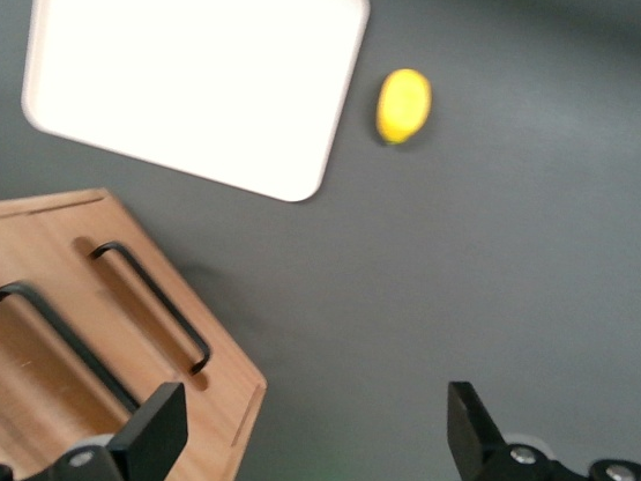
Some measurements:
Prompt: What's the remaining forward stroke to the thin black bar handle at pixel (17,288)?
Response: approximately 0.160 metres

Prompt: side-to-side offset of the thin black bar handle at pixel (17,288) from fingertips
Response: 0.222 metres left

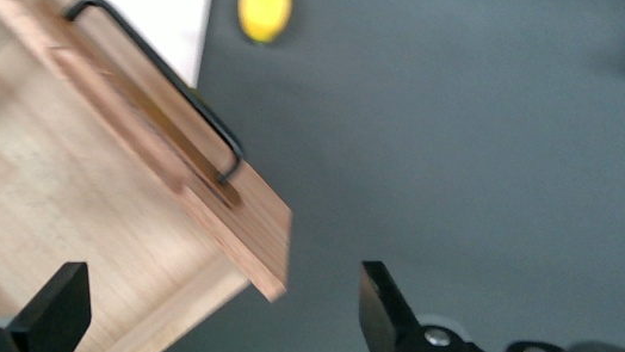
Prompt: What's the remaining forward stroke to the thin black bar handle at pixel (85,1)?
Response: approximately 0.155 metres

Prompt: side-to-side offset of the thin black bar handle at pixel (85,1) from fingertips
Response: 0.097 metres left

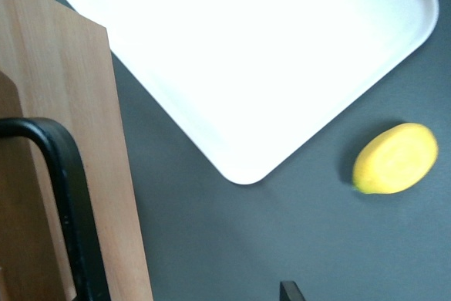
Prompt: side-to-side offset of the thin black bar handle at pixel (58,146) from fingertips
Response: 0.043 metres left

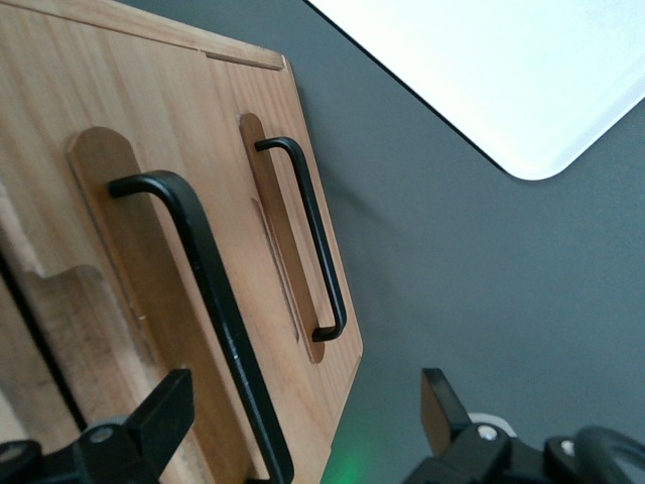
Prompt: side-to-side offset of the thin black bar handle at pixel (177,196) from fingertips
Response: 0.048 metres left

